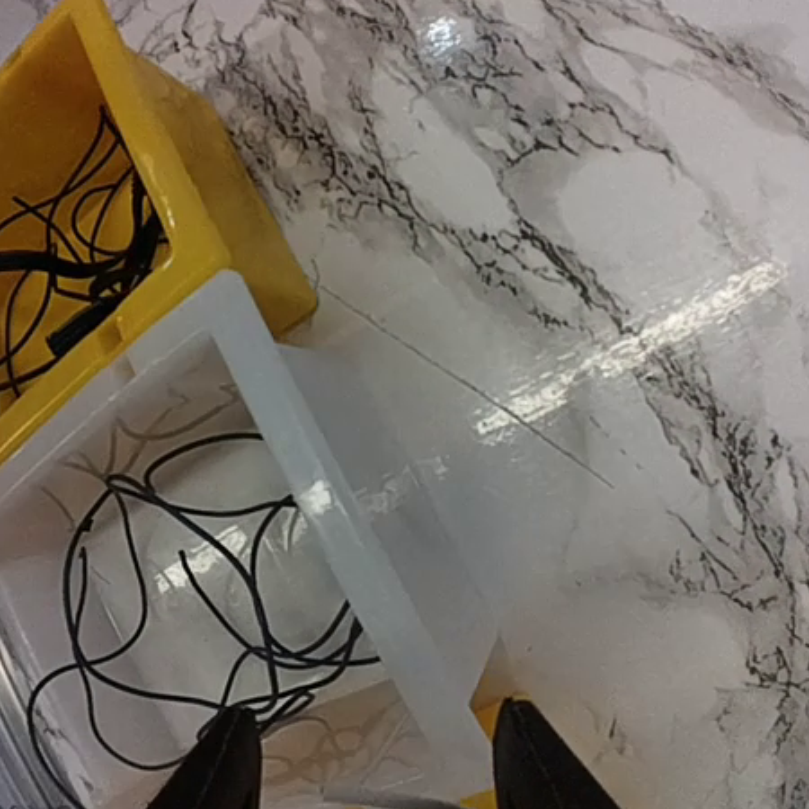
Prompt: How far in the gripper's pointing direction does the yellow bin at [26, 130] lie beyond the fingertips in cm? Use a full sentence.
Response: The forward offset of the yellow bin at [26, 130] from the gripper's fingertips along the gripper's pointing direction is 14.8 cm.

Prompt: how far left-right is the yellow bin at [26, 130] relative to the hand
In cm, please. Use a full sentence.
Response: Centering the tool tip on the yellow bin at [26, 130] calls for a sideways translation of 12.5 cm to the left.

Prompt: How far is the yellow bin at [26, 130] displaced vertically from the end effector's aim, in the end effector frame in cm? Use a full sentence.
Response: In the wrist view, the vertical jog that puts the tool tip in line with the yellow bin at [26, 130] is 10.2 cm up.

